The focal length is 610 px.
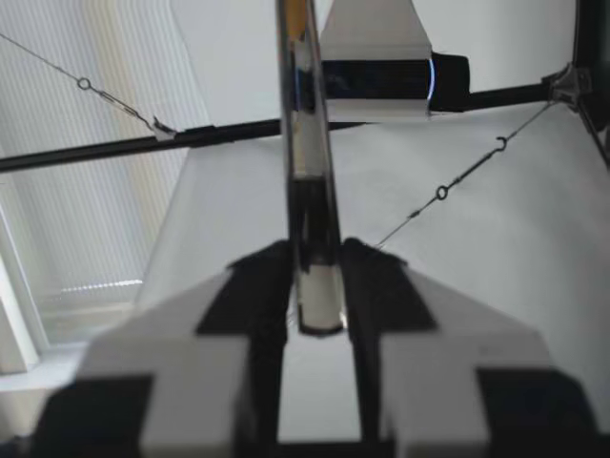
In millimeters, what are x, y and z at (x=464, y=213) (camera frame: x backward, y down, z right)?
(-721, -15, 166)

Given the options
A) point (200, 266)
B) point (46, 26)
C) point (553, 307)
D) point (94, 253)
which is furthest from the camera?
point (94, 253)

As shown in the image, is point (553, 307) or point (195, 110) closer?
point (553, 307)

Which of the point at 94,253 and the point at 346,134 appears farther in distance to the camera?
the point at 94,253

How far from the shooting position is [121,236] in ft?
3.954

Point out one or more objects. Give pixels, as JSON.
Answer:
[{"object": "shiny shaft", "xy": [307, 191]}]

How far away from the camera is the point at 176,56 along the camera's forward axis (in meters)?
0.924

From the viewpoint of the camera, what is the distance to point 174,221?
814mm

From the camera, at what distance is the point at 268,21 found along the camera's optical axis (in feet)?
2.761

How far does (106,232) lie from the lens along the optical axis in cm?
120.3

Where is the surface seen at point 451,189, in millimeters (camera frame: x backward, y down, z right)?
(-757, -45, 158)

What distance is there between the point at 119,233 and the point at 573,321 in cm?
89.1

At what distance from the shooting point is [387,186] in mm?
779

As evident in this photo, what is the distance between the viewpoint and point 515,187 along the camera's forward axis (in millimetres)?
741

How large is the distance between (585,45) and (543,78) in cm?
7.8

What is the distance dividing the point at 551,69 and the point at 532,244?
0.324 meters

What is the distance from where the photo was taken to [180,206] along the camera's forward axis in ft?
2.747

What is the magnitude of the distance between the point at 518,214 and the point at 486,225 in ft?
0.134
